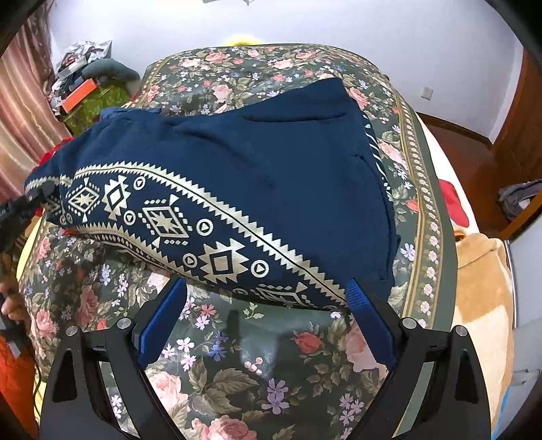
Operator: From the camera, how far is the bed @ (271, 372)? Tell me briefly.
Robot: Roughly 12.9 cm from the viewpoint.
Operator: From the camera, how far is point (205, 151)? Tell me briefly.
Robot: Roughly 17.9 cm from the viewpoint.
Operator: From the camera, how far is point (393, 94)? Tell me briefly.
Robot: Roughly 34.7 cm from the viewpoint.
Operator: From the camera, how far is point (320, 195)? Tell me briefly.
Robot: Roughly 16.2 cm from the viewpoint.
